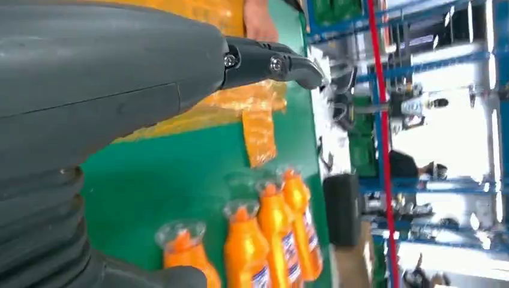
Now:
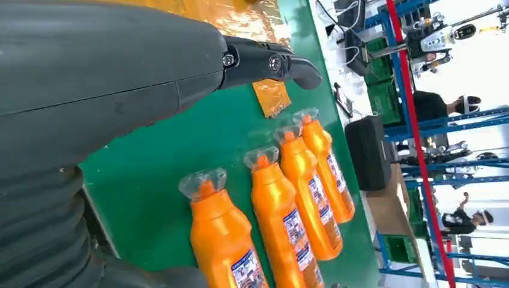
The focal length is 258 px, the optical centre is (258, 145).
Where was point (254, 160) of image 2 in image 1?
[233, 212]
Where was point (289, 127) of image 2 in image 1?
[272, 181]
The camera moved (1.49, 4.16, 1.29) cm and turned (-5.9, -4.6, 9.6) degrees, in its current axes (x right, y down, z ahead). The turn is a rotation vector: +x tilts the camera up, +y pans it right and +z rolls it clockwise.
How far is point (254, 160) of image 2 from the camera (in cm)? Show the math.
In image 1: (233, 212)
Lens distortion: small
Corrected for the turn = (233, 212) rotated by (5.9, 4.6, -9.6) degrees = (263, 186)
Parallax in y = 186 - 160 = 26 px
Pixels from centre = 186 - 145 = 41 px
Depth = (focal length · move down - pixels from centre · move ahead) / parallax = (258 · 4.16 - 41 · 1.29) / 26 = (1073.28 - 52.89) / 26 = 1020.39 / 26 = 39.2 cm
